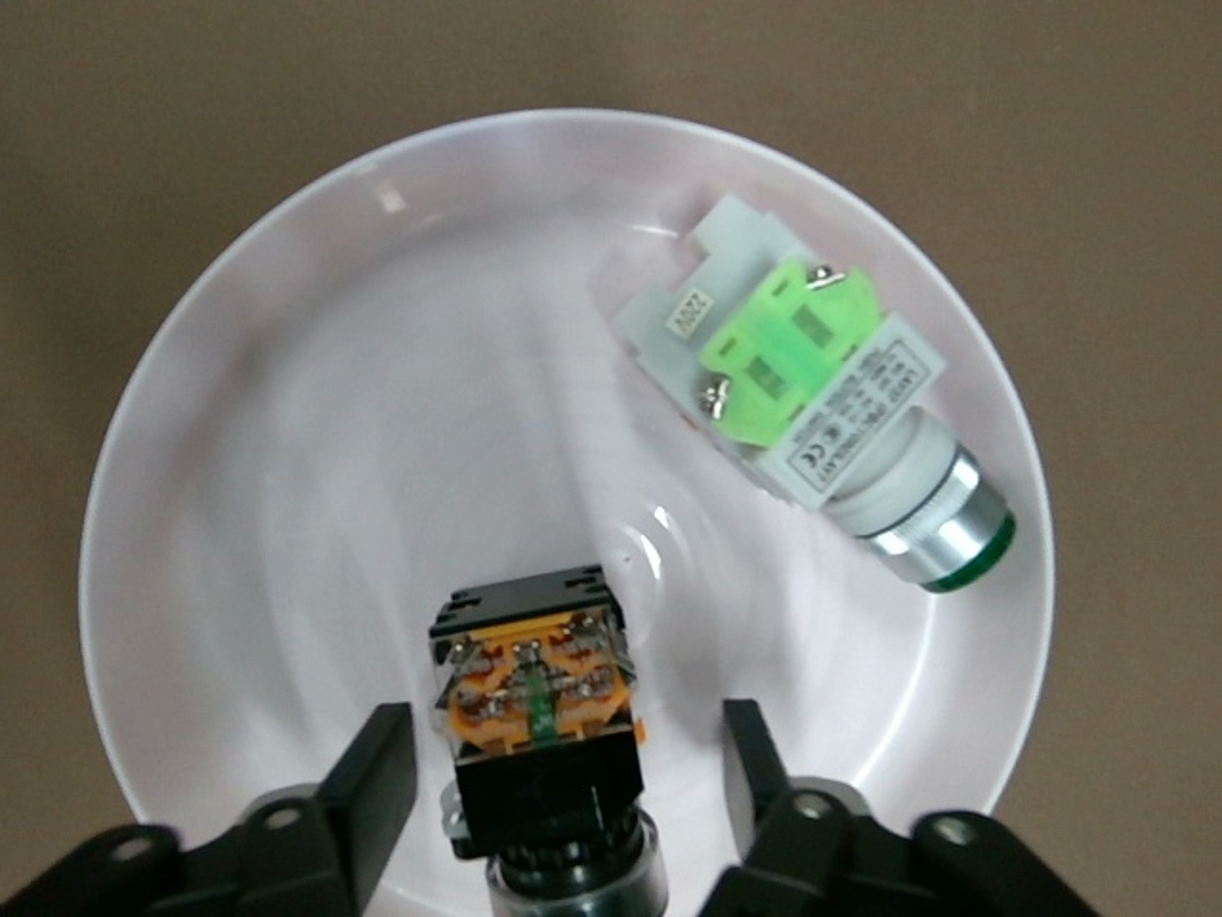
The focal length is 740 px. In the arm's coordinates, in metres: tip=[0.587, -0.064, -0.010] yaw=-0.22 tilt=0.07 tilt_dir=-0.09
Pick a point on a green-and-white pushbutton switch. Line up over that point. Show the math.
Green-and-white pushbutton switch: at (812, 402)
Going straight down, the gripper lands at: (566, 730)
Offset right in the picture ~ 0.043 m
Offset up in the picture ~ 0.072 m
Picture right, in the arm's axes = (cos(yaw), sin(yaw)) = (cos(-0.22), sin(-0.22)) = (0.976, -0.218)
Picture up, in the arm's axes = (-sin(yaw), cos(yaw)) = (0.218, 0.976)
Move = offset right * picture right + offset up * picture up = 0.043 * (0.976, -0.218) + 0.072 * (0.218, 0.976) = (0.058, 0.061) m
New position = tip + move = (0.587, -0.064) + (0.058, 0.061) = (0.645, -0.003) m
Length of the move = sqrt(0.058**2 + 0.061**2) = 0.084 m
Already lined up (within 0.02 m)? 0.084 >= 0.02, so no
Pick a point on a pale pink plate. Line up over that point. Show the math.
Pale pink plate: at (289, 442)
Going straight down, the gripper lands at: (566, 730)
Offset right in the picture ~ -0.054 m
Offset up in the picture ~ 0.066 m
Picture right, in the arm's axes = (cos(yaw), sin(yaw)) = (cos(-0.22), sin(-0.22)) = (0.976, -0.218)
Picture up, in the arm's axes = (-sin(yaw), cos(yaw)) = (0.218, 0.976)
Move = offset right * picture right + offset up * picture up = -0.054 * (0.976, -0.218) + 0.066 * (0.218, 0.976) = (-0.038, 0.076) m
New position = tip + move = (0.587, -0.064) + (-0.038, 0.076) = (0.549, 0.012) m
Length of the move = sqrt((-0.038)**2 + 0.076**2) = 0.085 m
Already lined up (within 0.02 m)? 0.085 >= 0.02, so no
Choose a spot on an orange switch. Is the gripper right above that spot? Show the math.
Orange switch: at (539, 719)
Going straight down, the gripper lands at: (566, 730)
Offset right in the picture ~ -0.004 m
Offset up in the picture ~ 0.019 m
Picture right, in the arm's axes = (cos(yaw), sin(yaw)) = (cos(-0.22), sin(-0.22)) = (0.976, -0.218)
Picture up, in the arm's axes = (-sin(yaw), cos(yaw)) = (0.218, 0.976)
Move = offset right * picture right + offset up * picture up = -0.004 * (0.976, -0.218) + 0.019 * (0.218, 0.976) = (0.000, 0.019) m
New position = tip + move = (0.587, -0.064) + (0.000, 0.019) = (0.587, -0.045) m
Length of the move = sqrt(0.000**2 + 0.019**2) = 0.019 m
Lined up (within 0.02 m)? 0.019 < 0.02, so yes
